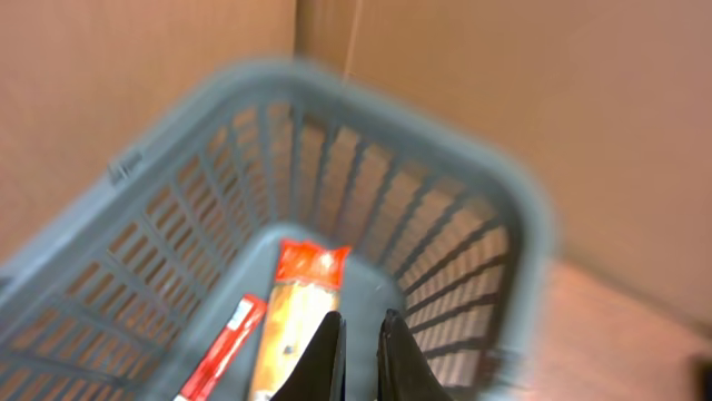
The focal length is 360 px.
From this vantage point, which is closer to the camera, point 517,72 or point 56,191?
point 56,191

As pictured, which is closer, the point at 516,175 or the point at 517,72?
the point at 516,175

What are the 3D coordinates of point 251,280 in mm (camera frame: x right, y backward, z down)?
(-135, -465, 101)

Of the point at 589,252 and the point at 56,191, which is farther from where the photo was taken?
the point at 589,252

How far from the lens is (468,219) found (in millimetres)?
338

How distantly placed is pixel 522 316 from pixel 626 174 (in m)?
0.32

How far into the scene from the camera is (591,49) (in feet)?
1.21

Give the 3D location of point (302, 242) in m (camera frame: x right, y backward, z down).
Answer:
(-0.075, -0.493, 0.055)

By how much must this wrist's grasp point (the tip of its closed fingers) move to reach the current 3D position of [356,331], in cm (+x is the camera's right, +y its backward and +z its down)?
(0.0, -36.3, 13.0)

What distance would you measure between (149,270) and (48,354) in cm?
8.7

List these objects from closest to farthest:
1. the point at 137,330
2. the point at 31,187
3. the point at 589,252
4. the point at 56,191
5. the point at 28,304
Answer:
1. the point at 28,304
2. the point at 31,187
3. the point at 56,191
4. the point at 137,330
5. the point at 589,252

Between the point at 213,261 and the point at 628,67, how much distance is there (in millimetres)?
489

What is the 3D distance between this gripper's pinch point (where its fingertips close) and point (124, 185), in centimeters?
23.2

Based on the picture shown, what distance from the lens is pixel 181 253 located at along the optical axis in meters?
0.35

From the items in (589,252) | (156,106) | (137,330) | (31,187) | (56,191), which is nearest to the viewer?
(31,187)

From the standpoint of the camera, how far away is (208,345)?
1.378ft

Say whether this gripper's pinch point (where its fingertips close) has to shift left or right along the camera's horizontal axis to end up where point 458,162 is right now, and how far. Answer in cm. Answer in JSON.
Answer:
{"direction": "right", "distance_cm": 8.8}

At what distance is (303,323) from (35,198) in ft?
0.92

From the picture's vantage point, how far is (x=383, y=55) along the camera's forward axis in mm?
502

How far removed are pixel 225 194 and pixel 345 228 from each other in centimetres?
15.4

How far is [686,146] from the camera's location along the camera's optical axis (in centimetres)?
38.6

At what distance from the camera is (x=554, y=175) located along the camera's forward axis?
1.638 feet

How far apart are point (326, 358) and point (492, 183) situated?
0.27 m

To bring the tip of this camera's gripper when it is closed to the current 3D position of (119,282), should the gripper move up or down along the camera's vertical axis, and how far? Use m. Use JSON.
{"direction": "down", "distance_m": 0.031}

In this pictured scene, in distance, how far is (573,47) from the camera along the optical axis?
1.237ft

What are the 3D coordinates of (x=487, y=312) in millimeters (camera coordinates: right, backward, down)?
(101, -277, 85)

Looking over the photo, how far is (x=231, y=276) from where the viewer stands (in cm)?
45.9
